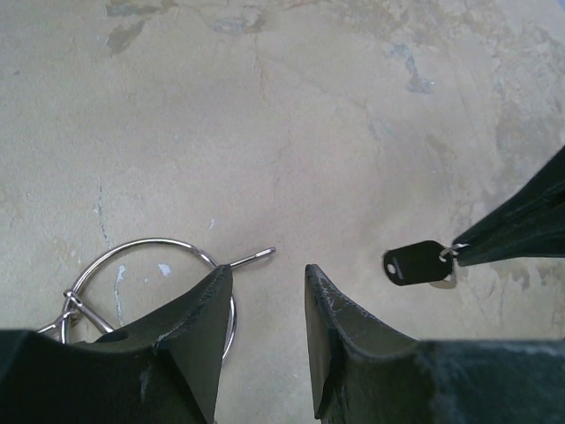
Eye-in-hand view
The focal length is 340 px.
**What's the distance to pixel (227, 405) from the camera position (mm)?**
179

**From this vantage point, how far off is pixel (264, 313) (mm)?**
201

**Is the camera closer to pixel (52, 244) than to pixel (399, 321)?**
Yep.

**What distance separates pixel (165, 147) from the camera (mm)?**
208

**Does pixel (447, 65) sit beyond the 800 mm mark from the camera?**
Nope.

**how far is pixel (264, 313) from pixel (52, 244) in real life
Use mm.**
117

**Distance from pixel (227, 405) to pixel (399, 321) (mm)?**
124

